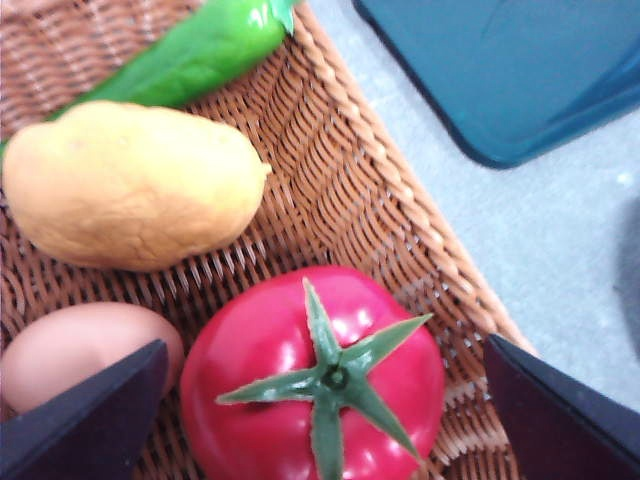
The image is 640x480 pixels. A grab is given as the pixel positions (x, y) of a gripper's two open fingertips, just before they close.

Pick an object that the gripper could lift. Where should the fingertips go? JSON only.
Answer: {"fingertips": [[241, 351], [275, 444]]}

